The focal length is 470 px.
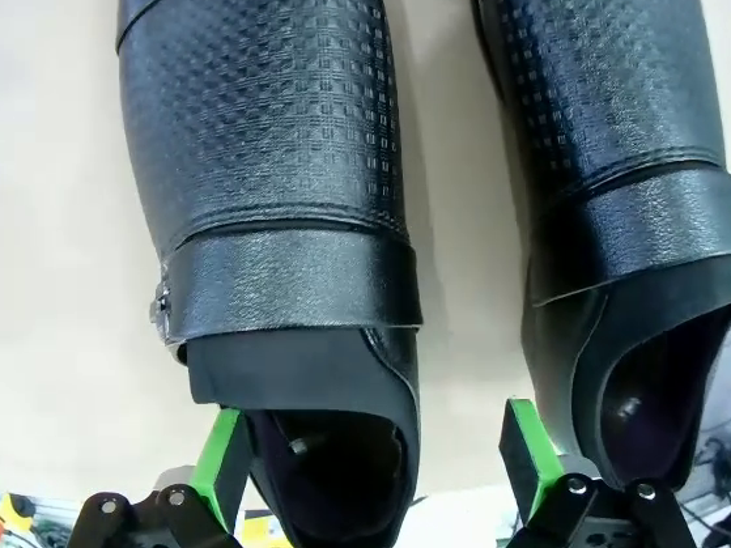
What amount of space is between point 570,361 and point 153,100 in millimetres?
139

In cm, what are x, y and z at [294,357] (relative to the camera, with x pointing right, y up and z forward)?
(-1.6, -1.9, 10.8)

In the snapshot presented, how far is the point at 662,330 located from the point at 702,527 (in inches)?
110.32

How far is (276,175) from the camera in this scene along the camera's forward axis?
0.106 metres

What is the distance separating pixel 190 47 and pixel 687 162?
0.419ft

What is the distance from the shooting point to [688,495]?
2.069 meters

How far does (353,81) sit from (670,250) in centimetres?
8.6

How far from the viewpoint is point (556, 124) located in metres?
0.115

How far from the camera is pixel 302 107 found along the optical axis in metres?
0.107

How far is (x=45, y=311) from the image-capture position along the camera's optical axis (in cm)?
20.9

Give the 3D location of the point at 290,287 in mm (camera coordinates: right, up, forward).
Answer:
(-17, -3, 106)

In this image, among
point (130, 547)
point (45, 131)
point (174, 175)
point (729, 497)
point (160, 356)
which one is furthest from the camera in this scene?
point (729, 497)

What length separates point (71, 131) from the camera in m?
0.161

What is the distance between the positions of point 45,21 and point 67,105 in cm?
3.7

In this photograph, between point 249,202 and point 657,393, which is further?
point 657,393

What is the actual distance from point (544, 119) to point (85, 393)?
0.271 metres

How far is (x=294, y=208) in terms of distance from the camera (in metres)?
0.107

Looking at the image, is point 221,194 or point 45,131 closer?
point 221,194

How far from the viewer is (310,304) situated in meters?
0.106

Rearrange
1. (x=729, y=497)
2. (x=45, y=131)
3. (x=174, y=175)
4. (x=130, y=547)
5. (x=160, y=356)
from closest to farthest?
(x=130, y=547) → (x=174, y=175) → (x=45, y=131) → (x=160, y=356) → (x=729, y=497)

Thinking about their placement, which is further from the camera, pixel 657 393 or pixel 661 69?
pixel 657 393

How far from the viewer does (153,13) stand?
108mm

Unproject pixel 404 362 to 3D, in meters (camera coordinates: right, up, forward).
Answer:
(0.010, -0.024, 0.125)
